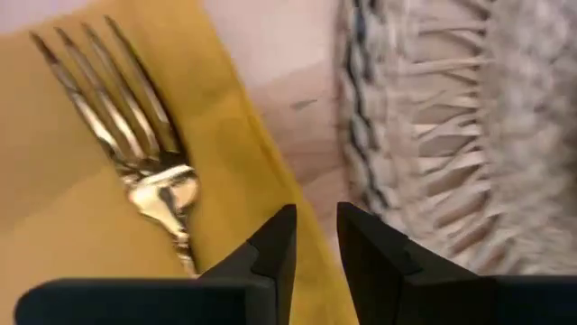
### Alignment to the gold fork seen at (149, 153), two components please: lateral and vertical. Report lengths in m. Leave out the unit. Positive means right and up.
-0.062, 0.023

